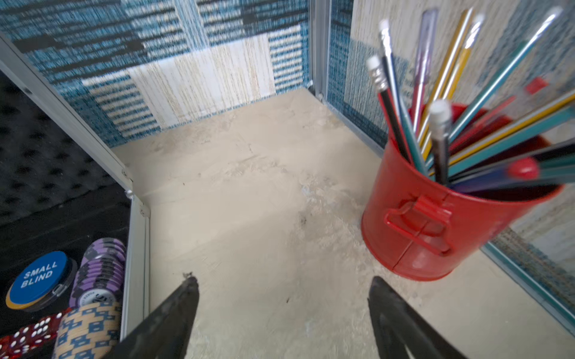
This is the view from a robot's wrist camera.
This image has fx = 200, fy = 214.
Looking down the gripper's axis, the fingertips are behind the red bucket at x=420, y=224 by 4.9 cm.
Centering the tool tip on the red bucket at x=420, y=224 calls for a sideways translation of 9.2 cm to the right.
